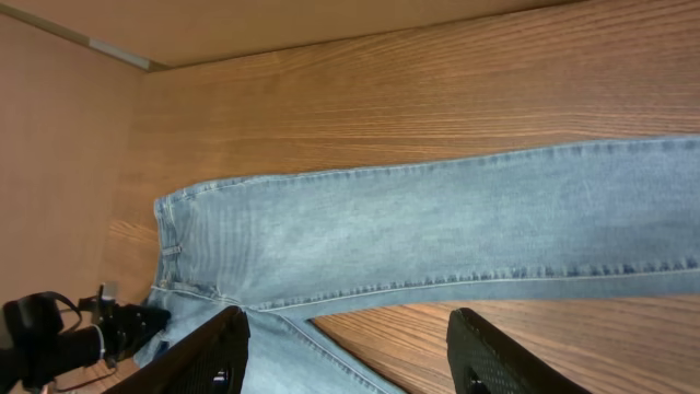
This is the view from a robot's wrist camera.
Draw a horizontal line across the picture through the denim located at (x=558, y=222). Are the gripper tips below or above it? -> Below
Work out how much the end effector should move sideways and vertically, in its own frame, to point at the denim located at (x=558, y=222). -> Right: 8.8 inches, down: 4.4 inches
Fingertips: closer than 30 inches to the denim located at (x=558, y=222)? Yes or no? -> Yes
